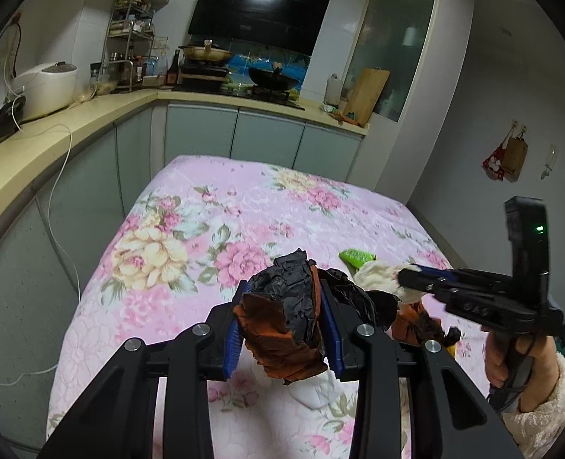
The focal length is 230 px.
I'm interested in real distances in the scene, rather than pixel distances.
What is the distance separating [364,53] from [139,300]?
1827mm

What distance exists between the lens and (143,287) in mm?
222

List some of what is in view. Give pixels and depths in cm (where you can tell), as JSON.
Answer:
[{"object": "rice cooker", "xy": [47, 88]}, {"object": "pink floral tablecloth", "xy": [207, 222], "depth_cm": 33.6}]

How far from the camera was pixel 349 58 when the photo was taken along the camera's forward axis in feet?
4.477

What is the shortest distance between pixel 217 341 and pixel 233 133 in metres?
1.181

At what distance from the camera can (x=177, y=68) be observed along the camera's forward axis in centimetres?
113.3

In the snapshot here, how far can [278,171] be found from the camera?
0.539m

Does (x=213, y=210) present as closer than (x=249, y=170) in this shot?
Yes

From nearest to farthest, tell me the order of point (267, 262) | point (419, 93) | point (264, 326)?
point (264, 326)
point (267, 262)
point (419, 93)

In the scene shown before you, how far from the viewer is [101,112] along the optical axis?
0.447 metres

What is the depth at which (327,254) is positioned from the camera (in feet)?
1.171

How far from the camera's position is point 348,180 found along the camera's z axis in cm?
141.6

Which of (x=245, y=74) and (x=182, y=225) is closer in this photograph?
(x=182, y=225)

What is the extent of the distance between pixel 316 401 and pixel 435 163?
2.717 metres

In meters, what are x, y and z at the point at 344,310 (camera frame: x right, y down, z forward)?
(0.025, 0.032, 0.085)

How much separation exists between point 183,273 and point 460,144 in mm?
2642

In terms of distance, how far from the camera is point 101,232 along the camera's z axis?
57.0 cm

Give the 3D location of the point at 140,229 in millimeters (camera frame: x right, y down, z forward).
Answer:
(-202, 0, 282)
